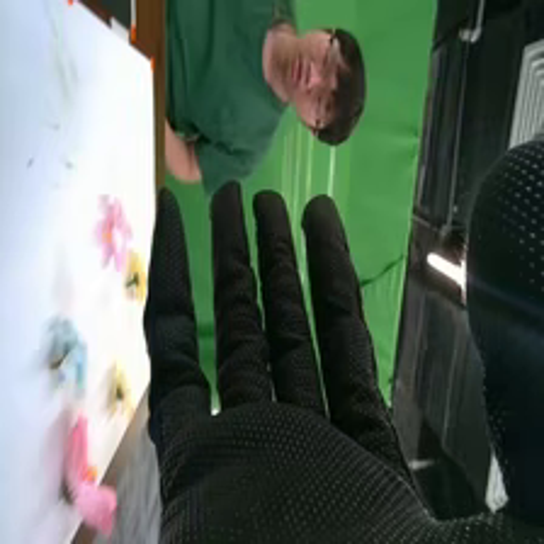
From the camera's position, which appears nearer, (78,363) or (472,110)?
(78,363)

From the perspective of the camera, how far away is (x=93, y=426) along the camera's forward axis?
1.008 ft

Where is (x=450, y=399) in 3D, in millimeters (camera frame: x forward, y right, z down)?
(2223, 1437, 594)

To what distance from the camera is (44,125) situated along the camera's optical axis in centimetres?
22.4

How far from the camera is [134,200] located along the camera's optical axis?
1.277ft

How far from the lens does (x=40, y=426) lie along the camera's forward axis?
230 mm

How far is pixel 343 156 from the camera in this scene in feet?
4.770

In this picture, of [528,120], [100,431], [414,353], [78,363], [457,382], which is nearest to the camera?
[78,363]

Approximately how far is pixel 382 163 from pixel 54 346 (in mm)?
1485

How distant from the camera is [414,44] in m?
1.367

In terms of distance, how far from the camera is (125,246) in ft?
1.115

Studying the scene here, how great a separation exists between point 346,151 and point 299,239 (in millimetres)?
356

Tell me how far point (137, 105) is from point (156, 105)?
0.243 feet

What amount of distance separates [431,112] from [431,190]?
1.475 ft

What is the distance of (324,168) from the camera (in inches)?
57.04

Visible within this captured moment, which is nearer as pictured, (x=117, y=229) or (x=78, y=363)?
(x=78, y=363)

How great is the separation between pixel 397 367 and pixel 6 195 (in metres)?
3.211

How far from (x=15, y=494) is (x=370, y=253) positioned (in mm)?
1504

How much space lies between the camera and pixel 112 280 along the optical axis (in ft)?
1.109

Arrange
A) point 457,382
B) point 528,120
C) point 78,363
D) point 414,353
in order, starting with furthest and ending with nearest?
point 414,353
point 457,382
point 528,120
point 78,363

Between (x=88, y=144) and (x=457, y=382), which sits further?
(x=457, y=382)

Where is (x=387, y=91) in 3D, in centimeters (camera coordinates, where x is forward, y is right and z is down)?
(139.9, 57.8, -51.7)

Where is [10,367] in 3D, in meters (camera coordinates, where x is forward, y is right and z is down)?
(0.201, -0.194, 0.040)
